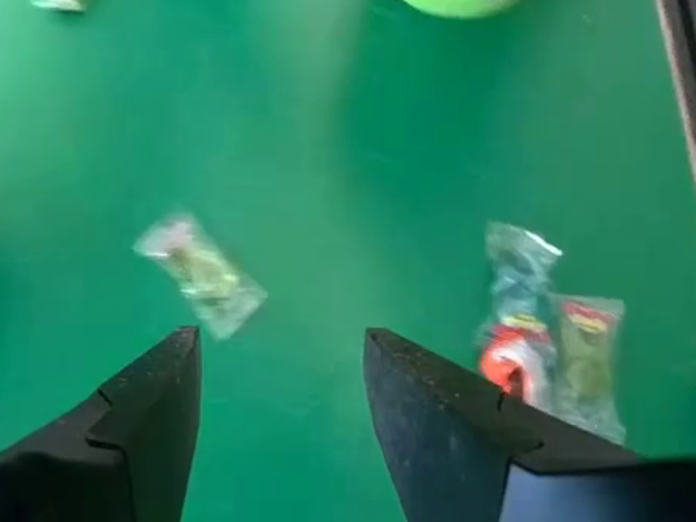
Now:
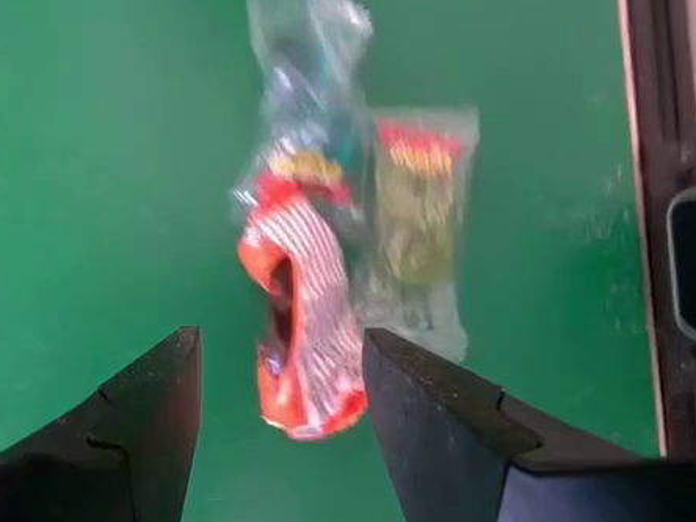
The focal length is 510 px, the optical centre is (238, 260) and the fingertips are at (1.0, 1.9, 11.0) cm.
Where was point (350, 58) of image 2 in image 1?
[547, 268]
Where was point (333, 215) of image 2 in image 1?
[540, 350]
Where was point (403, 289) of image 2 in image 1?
[581, 397]
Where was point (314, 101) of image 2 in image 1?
[527, 287]
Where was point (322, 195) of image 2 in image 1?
[534, 338]
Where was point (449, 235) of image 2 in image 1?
[608, 369]
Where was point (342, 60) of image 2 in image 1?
[543, 269]
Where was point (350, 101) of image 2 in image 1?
[547, 289]
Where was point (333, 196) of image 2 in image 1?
[539, 339]
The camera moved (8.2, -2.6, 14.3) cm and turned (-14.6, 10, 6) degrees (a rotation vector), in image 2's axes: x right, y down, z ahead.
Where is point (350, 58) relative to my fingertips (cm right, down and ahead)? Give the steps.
Match in image 1: (547, 268)
Lens distortion: small
Without the rotation = (547, 268) rotated by (14.6, -10, -6) degrees = (437, 114)
Parallax in x = 437 - 350 = 87 px
Pixels from centre = 437 - 238 = 199 px
Depth = (focal length · move right - pixels from centre · move ahead) / parallax = (510 · 8.2 - 199 · 14.3) / 87 = (4182 - 2845.7) / 87 = 1336.3 / 87 = 15.4 cm
Right of the camera = (x - centre x) · depth / focal length = (350 - 238) · 15.4 / 510 = 3.4 cm
Down from the camera = (y - centre y) · depth / focal length = (58 - 260) · 15.4 / 510 = -6.1 cm
Offset = (right, down, depth) - fingertips = (3.4, -6.1, 15.4) - (1.0, 1.9, 11.0) = (2.4, -8.0, 4.4) cm
Between the fingers? no
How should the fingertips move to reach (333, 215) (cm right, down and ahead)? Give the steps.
Match in image 1: (540, 350)
Lens distortion: small
Without the rotation = (540, 350) rotated by (14.6, -10, -6) degrees = (429, 192)
Parallax in x = 429 - 333 = 96 px
Pixels from centre = 429 - 238 = 191 px
Depth = (focal length · move right - pixels from centre · move ahead) / parallax = (510 · 8.2 - 191 · 14.3) / 96 = (4182 - 2731.3) / 96 = 1450.7 / 96 = 15.1 cm
Right of the camera = (x - centre x) · depth / focal length = (333 - 238) · 15.1 / 510 = 2.8 cm
Down from the camera = (y - centre y) · depth / focal length = (215 - 260) · 15.1 / 510 = -1.3 cm
Offset = (right, down, depth) - fingertips = (2.8, -1.3, 15.1) - (1.0, 1.9, 11.0) = (1.8, -3.2, 4.1) cm
Between the fingers? no
